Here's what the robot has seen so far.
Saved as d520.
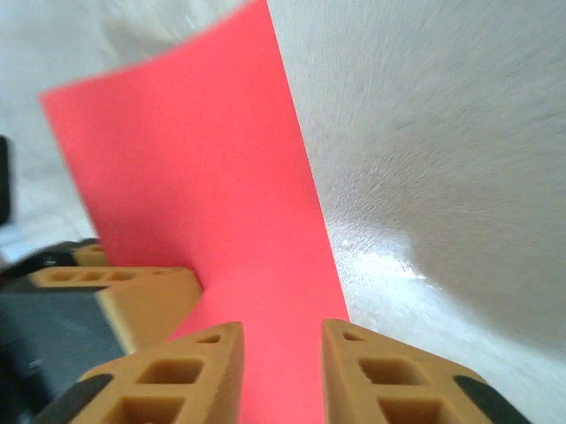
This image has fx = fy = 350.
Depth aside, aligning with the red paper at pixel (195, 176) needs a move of 36 millimeters to the left and 21 millimeters up.
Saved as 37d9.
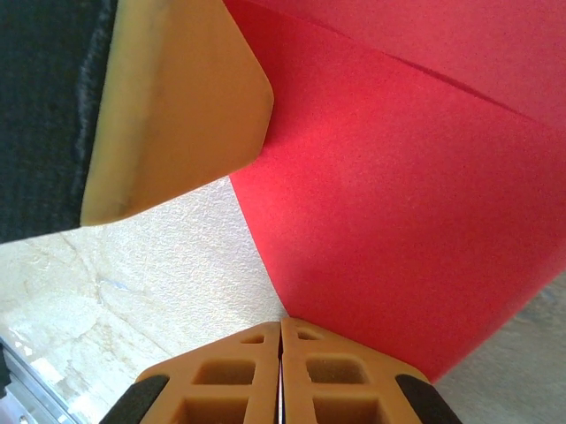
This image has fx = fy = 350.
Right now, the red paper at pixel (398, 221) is 48 millimeters from the gripper tips.
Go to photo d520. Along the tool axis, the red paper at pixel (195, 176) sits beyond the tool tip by 63 millimeters.
